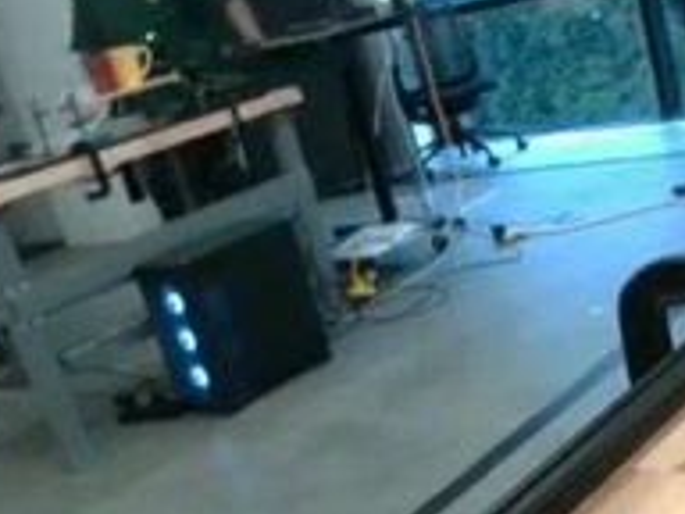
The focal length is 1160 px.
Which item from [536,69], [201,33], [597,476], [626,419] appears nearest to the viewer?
[597,476]

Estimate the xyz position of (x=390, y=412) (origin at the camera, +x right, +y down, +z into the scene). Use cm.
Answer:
(14.2, 43.5, 322.1)

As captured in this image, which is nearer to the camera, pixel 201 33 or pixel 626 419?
pixel 626 419

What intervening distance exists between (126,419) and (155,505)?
868 mm

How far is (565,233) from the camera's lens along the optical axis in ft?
14.999

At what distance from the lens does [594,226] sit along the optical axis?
4535mm

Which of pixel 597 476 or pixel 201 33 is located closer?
pixel 597 476

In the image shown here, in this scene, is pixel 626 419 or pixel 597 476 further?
pixel 626 419

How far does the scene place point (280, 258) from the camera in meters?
3.718

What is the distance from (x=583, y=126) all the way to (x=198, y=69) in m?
2.171

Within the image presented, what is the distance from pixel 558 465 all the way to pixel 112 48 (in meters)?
3.506

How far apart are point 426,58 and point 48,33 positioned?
1.655 meters

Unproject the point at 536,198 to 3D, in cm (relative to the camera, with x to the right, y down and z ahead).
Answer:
(86.9, -25.7, 509.1)

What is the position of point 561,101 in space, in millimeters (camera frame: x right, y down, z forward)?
(1018, -708, 5311)

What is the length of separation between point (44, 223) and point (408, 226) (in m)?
1.430

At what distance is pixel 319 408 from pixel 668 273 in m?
2.750

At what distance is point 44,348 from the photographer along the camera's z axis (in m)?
3.579

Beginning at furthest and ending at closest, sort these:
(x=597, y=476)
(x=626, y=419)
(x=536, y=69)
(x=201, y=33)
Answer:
(x=536, y=69) > (x=201, y=33) > (x=626, y=419) > (x=597, y=476)

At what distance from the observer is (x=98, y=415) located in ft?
13.019

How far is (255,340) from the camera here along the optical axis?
12.056ft

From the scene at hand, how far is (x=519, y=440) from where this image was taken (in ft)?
9.133

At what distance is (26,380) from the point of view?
3.842 meters

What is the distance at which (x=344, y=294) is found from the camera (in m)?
4.383
